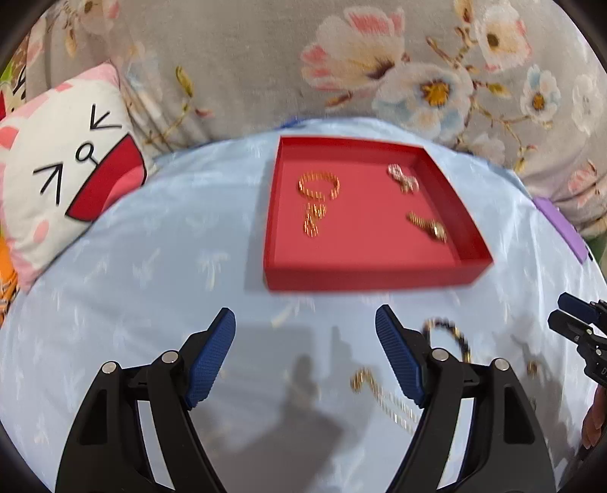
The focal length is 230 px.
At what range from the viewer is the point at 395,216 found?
296 mm

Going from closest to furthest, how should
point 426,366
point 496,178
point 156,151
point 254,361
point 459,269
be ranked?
1. point 426,366
2. point 254,361
3. point 459,269
4. point 496,178
5. point 156,151

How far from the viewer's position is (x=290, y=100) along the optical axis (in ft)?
1.238

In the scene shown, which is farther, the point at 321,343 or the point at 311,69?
the point at 311,69

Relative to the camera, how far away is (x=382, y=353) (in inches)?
7.03

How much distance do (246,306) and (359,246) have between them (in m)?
0.141

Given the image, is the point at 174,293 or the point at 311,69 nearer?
the point at 174,293

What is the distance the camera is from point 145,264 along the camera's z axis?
0.237 meters

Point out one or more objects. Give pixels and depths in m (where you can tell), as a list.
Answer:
- cat-face pillow (64, 167)
- dark beaded bracelet (451, 337)
- pale blue cloth (114, 272): 0.222 m
- red tray (364, 281): 0.205 m
- gold bracelet (319, 186)
- thin gold chain (383, 398)

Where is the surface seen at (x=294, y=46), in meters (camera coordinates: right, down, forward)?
(-0.015, -0.332, 0.282)

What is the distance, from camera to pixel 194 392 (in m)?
0.060

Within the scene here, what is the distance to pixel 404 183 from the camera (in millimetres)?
332

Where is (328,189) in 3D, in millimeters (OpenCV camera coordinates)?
(36, -81, 325)

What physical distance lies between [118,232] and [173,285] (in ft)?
0.537

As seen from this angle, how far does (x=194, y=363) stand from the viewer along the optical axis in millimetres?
68

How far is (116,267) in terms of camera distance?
228 millimetres

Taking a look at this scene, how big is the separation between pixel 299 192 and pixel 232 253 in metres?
0.129

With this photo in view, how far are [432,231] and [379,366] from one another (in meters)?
0.189
